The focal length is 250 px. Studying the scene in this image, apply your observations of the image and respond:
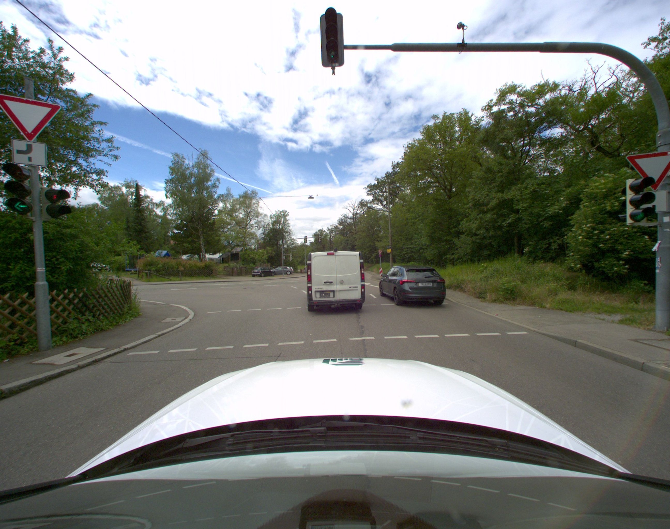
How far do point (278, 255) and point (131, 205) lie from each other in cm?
2710

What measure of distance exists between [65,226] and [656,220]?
52.4 ft

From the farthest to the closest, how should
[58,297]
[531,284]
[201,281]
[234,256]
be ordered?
1. [234,256]
2. [201,281]
3. [531,284]
4. [58,297]

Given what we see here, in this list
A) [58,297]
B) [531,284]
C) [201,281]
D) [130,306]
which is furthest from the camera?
[201,281]

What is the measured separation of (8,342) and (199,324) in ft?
10.6

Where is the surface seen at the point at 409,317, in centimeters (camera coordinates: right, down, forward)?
(198, 152, 713)

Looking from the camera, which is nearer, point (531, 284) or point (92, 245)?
point (92, 245)

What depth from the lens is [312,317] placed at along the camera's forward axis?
24.4ft

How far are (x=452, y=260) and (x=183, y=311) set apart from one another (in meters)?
18.3

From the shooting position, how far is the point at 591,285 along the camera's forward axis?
9106mm

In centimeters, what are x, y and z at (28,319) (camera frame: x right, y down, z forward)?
(-553, 99, 445)

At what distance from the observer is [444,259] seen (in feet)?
79.3

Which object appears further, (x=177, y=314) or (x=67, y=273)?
(x=177, y=314)

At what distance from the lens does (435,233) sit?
2211 centimetres

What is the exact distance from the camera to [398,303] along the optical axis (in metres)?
9.01

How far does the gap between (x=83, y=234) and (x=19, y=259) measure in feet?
3.57

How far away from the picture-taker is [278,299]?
441 inches

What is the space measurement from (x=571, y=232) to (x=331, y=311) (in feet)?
31.1

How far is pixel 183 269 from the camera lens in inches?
1081

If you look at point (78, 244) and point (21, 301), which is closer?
point (21, 301)

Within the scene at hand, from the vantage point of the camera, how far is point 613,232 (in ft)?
26.5

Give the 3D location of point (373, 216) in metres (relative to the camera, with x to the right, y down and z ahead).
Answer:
(7.39, -10.03, 54.79)

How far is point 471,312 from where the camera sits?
7.65 metres
